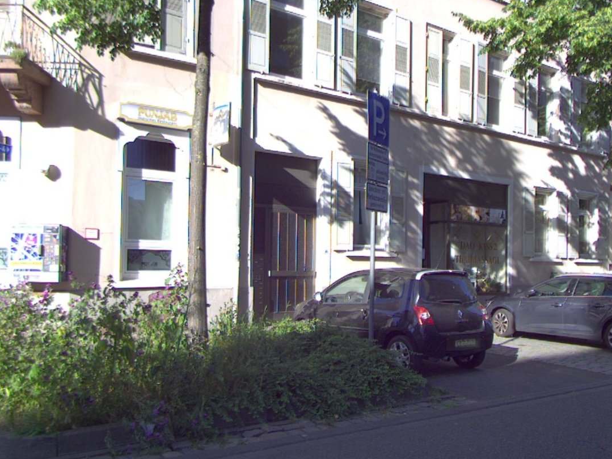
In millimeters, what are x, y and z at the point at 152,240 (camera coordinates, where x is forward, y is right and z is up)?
(11759, -3231, -237)

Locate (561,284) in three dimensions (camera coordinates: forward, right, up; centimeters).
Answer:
(1155, 531, -110)

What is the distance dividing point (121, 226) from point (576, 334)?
1012 cm

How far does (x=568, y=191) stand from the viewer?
65.1 feet

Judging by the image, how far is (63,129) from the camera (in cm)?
1071

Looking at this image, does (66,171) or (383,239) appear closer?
(66,171)

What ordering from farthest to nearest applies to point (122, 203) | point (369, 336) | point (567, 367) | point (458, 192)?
point (458, 192)
point (122, 203)
point (567, 367)
point (369, 336)

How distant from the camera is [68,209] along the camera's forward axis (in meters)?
10.7

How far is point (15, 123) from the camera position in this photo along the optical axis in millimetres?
10678

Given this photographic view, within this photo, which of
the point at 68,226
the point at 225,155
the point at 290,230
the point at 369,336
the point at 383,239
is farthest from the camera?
the point at 383,239

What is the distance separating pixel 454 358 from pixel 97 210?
23.6 feet

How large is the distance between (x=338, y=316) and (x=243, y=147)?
6201mm

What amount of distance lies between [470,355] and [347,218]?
6456mm

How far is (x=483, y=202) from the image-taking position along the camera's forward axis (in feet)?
57.1

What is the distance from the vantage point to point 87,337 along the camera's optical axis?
5065mm

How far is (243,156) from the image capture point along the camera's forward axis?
12.7m

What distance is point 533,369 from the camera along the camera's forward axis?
8070 mm

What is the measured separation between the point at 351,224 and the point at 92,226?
672 cm

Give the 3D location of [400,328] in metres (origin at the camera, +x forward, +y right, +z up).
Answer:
(7.90, 1.34, -1.36)

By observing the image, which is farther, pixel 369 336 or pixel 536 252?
pixel 536 252

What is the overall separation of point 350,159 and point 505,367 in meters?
7.66

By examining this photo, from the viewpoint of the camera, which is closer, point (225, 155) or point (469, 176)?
point (225, 155)

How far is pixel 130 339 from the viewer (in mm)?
5651
